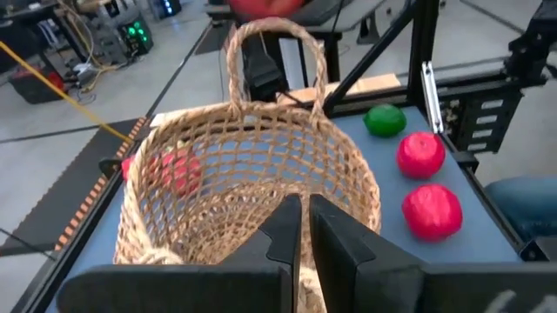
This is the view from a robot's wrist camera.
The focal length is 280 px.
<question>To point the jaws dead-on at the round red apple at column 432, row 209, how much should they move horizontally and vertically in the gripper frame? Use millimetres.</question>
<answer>right by 199, down by 143</answer>
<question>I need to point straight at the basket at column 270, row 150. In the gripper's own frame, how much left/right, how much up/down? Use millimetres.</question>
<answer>left by 28, down by 91</answer>
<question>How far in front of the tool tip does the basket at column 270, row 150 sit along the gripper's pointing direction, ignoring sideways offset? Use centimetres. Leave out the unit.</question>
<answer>34.7</answer>
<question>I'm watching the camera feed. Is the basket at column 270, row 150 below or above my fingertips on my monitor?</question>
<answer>Above</answer>
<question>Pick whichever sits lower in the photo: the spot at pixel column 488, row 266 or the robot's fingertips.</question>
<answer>The spot at pixel column 488, row 266</answer>
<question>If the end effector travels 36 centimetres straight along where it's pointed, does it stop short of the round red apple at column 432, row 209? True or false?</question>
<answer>False</answer>
